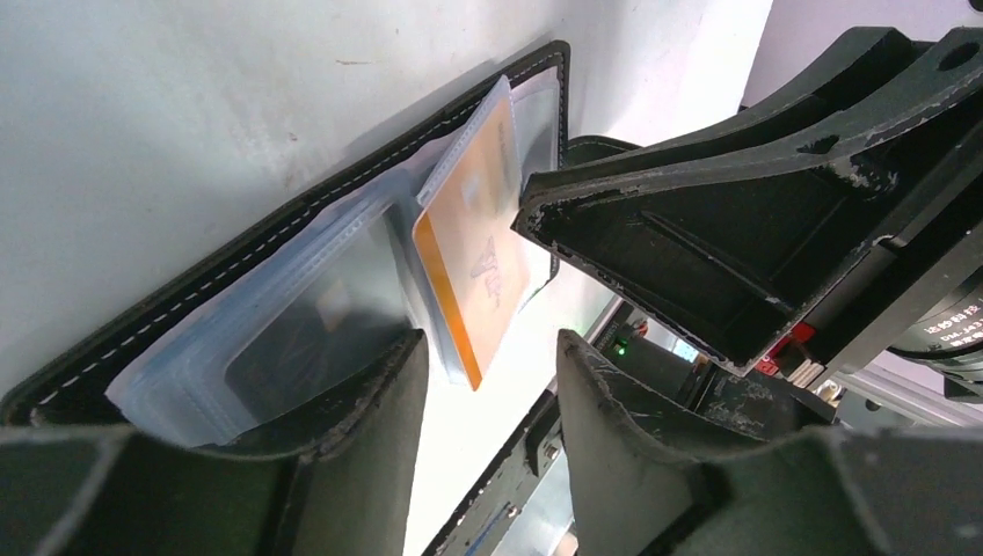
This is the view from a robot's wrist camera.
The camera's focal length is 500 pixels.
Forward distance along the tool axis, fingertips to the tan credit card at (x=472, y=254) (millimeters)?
The along-axis distance from the fingertips to the tan credit card at (x=472, y=254) works out to 22 millimeters.
